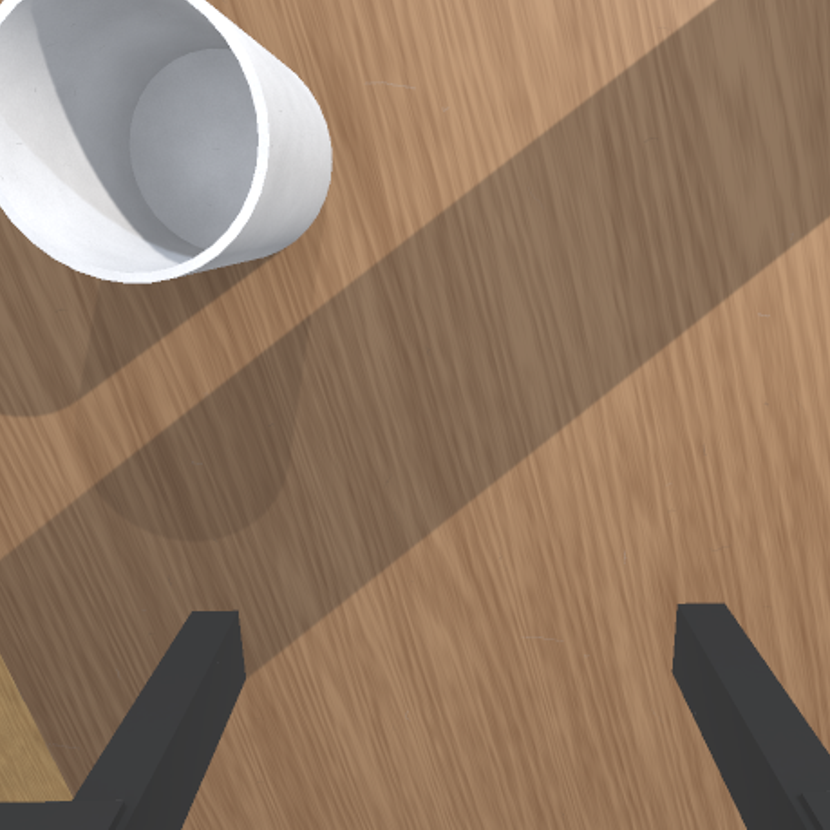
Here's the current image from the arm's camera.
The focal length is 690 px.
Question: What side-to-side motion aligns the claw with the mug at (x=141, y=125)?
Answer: left by 4.9 inches

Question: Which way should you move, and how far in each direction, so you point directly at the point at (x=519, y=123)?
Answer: right by 1.0 inches, then up by 4.2 inches

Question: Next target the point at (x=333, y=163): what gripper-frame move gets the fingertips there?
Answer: left by 1.9 inches, then up by 3.6 inches, then forward by 7.3 inches

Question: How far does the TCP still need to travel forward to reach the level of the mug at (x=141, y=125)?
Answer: 7.2 inches

